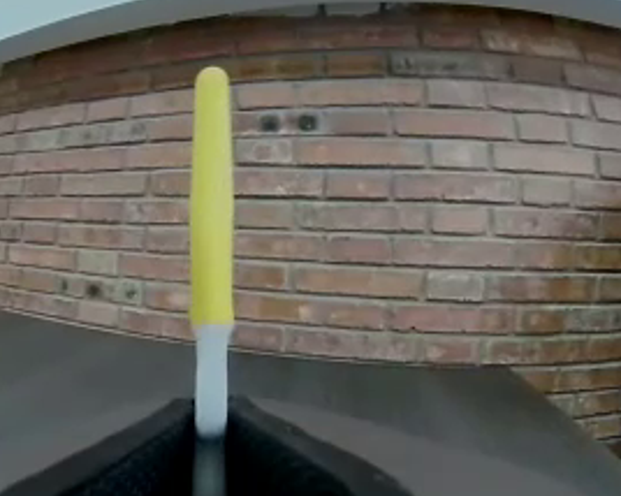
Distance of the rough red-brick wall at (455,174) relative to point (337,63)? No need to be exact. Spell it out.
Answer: thirty centimetres
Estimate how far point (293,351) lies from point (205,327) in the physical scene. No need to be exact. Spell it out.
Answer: fifty-eight centimetres
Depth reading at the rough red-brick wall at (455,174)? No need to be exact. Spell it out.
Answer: sixty-five centimetres
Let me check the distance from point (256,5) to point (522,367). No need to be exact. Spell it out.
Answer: eighty-six centimetres
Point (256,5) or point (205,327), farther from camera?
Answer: point (256,5)
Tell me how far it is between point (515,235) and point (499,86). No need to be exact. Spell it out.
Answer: twenty-eight centimetres
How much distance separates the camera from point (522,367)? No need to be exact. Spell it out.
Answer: sixty-six centimetres
